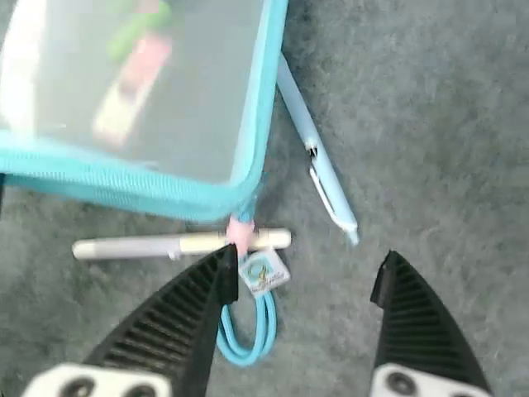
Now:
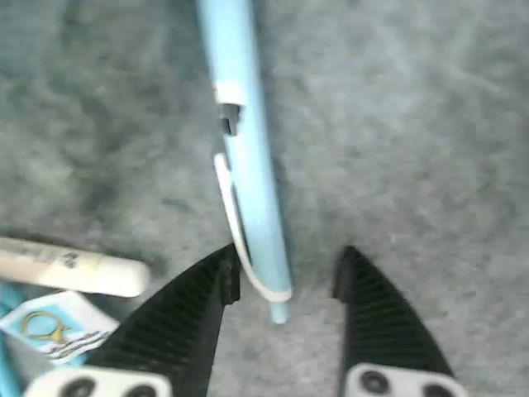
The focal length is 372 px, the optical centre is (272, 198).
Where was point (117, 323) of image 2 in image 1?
[287, 266]
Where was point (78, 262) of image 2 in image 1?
[268, 233]
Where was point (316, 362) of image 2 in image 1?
hidden
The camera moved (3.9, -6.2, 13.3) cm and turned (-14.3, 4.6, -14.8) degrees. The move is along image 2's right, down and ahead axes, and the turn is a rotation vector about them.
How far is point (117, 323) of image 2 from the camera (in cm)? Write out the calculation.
Match in image 1: (287, 266)
Lens distortion: small
Without the rotation = (287, 266) rotated by (14.3, -4.6, 14.8) degrees = (252, 171)
Parallax in y = 171 - 323 = -152 px
Pixels from centre = 171 - 198 = -27 px
Depth = (focal length * move down - pixels from centre * move ahead) / parallax = (372 * (-6.2) - (-27) * 13.3) / (-152) = (-2306.4 - (-359.1)) / (-152) = -1947.3 / (-152) = 12.8 cm
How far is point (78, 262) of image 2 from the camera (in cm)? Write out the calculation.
Match in image 1: (268, 233)
Lens distortion: small
Without the rotation = (268, 233) rotated by (14.3, -4.6, 14.8) degrees = (241, 134)
Parallax in x = 241 - 78 = 163 px
Pixels from centre = 241 - 272 = -31 px
Depth = (focal length * move right - pixels from centre * move ahead) / parallax = (372 * 3.9 - (-31) * 13.3) / 163 = (1450.8 - (-412.3)) / 163 = 1863.1 / 163 = 11.4 cm
